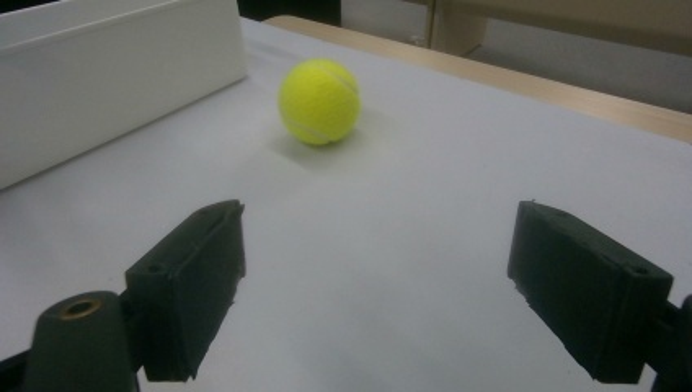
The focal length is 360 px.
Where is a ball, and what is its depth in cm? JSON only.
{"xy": [319, 100], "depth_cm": 26.3}
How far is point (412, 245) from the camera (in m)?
0.224
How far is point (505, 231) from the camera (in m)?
0.230
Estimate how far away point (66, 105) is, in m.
0.281
